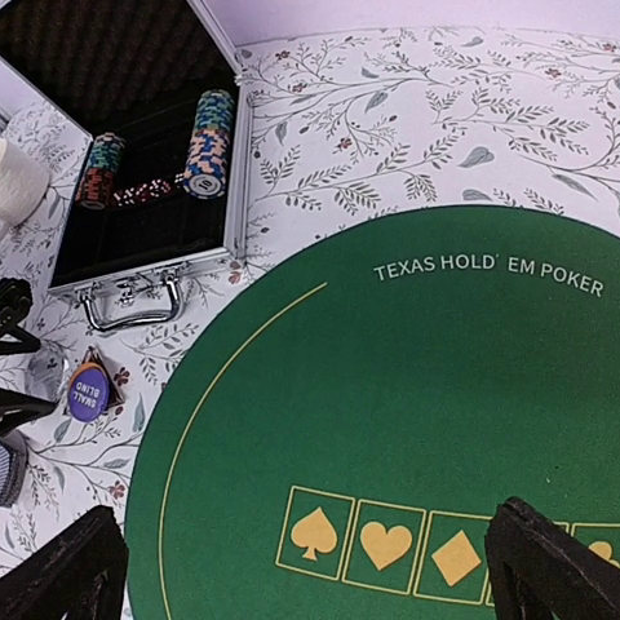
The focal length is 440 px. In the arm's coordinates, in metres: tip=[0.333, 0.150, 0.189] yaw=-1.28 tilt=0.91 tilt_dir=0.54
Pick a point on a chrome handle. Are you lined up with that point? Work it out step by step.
Chrome handle: at (138, 319)
Going straight down, the gripper lands at: (397, 507)
Error right in the image ≈ -0.200 m
Error up in the image ≈ 0.153 m
Image right, in the arm's axes = (cos(yaw), sin(yaw)) = (cos(-1.28), sin(-1.28)) = (0.287, -0.958)
Image up, in the arm's axes = (-sin(yaw), cos(yaw)) = (0.958, 0.287)
Move = error right × image right + error up × image up = -0.200 × (0.287, -0.958) + 0.153 × (0.958, 0.287) = (0.089, 0.236) m
Goal = tip + move = (0.333, 0.150) + (0.089, 0.236) = (0.422, 0.386) m
Length of the move = √(0.089² + 0.236²) = 0.252 m
Lined up (within 0.02 m)? 0.252 ≥ 0.02, so no
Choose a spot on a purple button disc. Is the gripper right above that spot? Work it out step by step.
Purple button disc: at (89, 384)
Going straight down, the gripper lands at: (397, 507)
Error right in the image ≈ -0.242 m
Error up in the image ≈ 0.096 m
Image right, in the arm's axes = (cos(yaw), sin(yaw)) = (cos(-1.28), sin(-1.28)) = (0.287, -0.958)
Image up, in the arm's axes = (-sin(yaw), cos(yaw)) = (0.958, 0.287)
Move = error right × image right + error up × image up = -0.242 × (0.287, -0.958) + 0.096 × (0.958, 0.287) = (0.023, 0.259) m
Goal = tip + move = (0.333, 0.150) + (0.023, 0.259) = (0.356, 0.409) m
Length of the move = √(0.023² + 0.259²) = 0.260 m
Lined up (within 0.02 m)? 0.260 ≥ 0.02, so no
